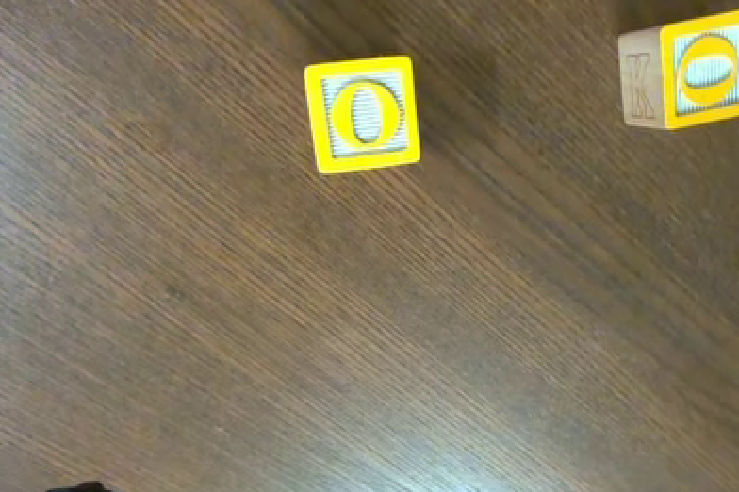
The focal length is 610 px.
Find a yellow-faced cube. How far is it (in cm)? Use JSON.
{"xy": [359, 89], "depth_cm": 17.3}
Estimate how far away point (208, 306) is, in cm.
22.0
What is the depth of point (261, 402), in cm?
23.4
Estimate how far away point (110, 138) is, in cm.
19.8
